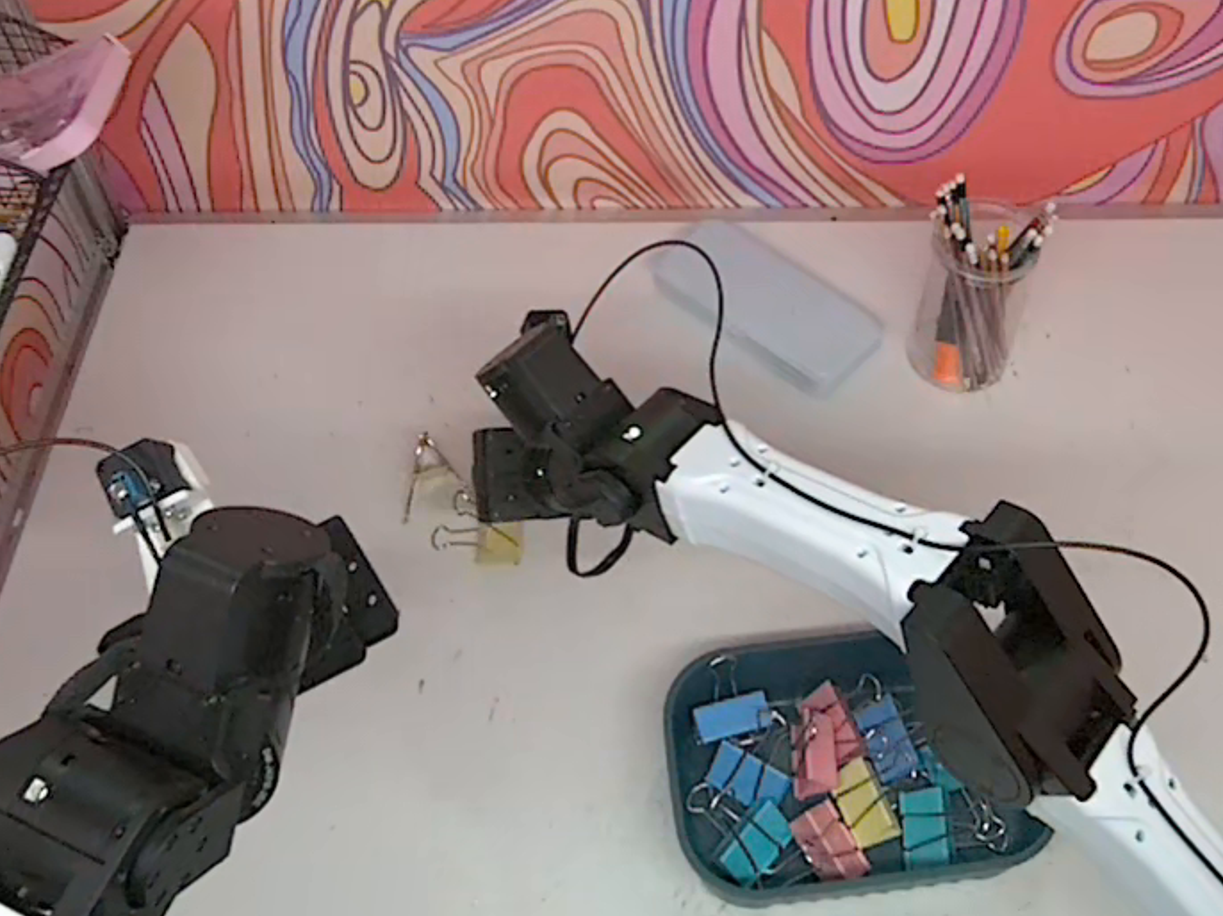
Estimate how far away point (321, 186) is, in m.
1.242
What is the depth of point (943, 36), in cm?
112.7
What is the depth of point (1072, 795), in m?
0.635
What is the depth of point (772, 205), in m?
1.266
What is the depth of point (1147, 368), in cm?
112.0
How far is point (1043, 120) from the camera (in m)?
1.197
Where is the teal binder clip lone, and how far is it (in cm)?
(756, 847), 84.1 cm
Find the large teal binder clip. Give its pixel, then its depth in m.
(920, 817), 0.857 m
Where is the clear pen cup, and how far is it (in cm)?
(972, 286), 101.5 cm
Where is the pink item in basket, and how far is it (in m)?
(41, 107), 0.789 m
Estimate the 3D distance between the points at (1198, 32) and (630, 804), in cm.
79.0
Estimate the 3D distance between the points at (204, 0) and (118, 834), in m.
0.793
